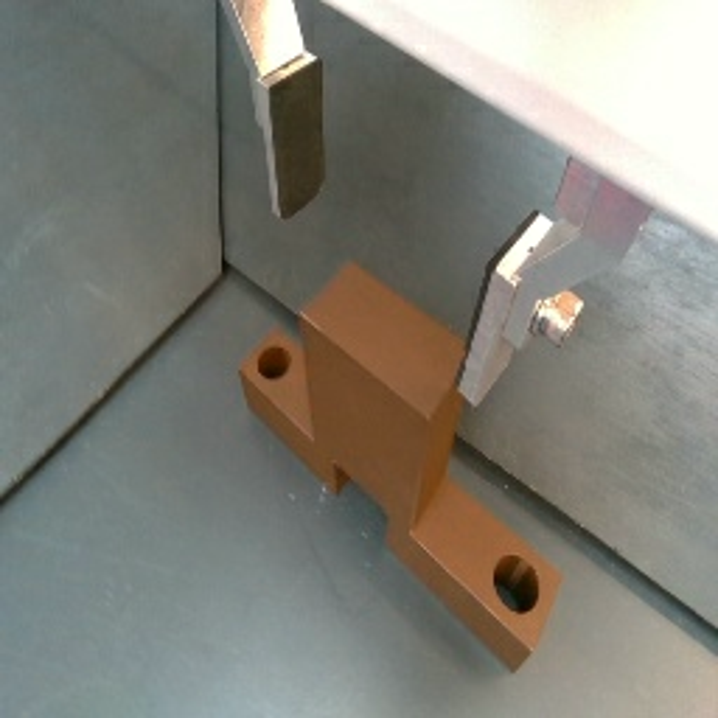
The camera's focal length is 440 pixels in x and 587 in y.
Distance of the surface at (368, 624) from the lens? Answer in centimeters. Roughly 21 cm
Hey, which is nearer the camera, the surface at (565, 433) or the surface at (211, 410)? The surface at (565, 433)
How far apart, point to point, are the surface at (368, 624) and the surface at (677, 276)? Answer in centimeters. Roughly 19 cm
